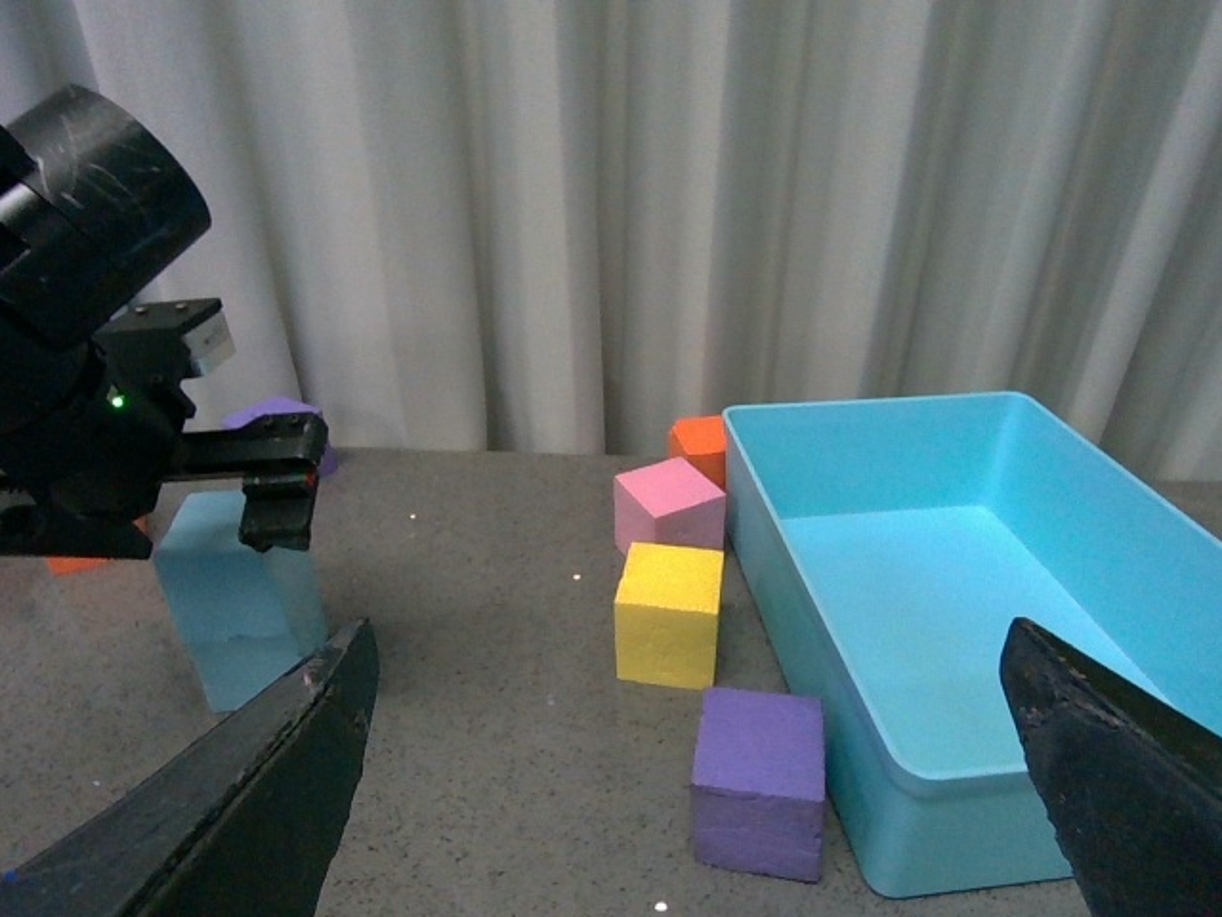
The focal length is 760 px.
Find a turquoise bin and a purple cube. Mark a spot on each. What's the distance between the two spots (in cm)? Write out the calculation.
Turquoise bin: pixel (902, 526), depth ≈ 59.7 cm
Purple cube: pixel (757, 772), depth ≈ 33.5 cm
Offset in the image plane ≈ 18.7 cm
Depth offset = 59.7 - 33.5 = 26.2 cm
Straight-line distance = sqrt(offset in the image plane^2 + depth offset^2) = sqrt(18.7^2 + 26.2^2) = 32.2 cm
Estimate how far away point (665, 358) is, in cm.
70.0
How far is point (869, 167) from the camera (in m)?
0.580
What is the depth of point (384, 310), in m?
0.646
